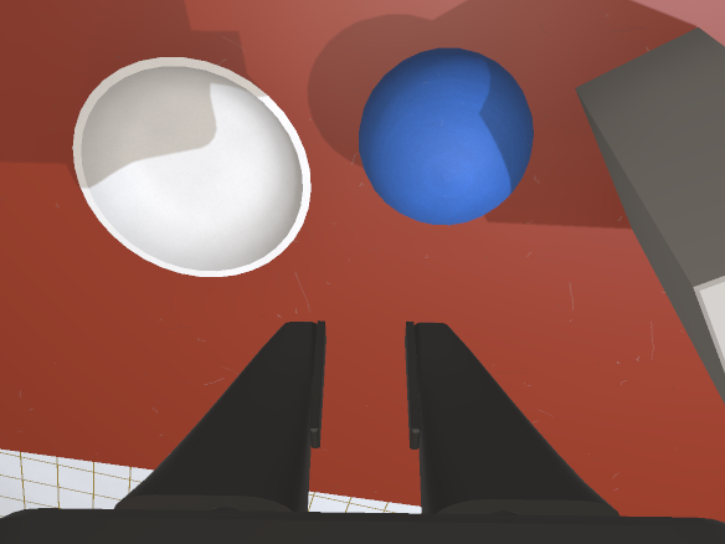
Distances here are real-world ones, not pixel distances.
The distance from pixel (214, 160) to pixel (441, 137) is 10.2 cm.
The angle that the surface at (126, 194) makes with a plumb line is 48°.
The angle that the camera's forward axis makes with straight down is 34°.
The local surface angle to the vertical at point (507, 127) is 42°.
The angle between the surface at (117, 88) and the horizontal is 55°.
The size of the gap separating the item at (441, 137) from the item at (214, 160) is 2.2 cm.
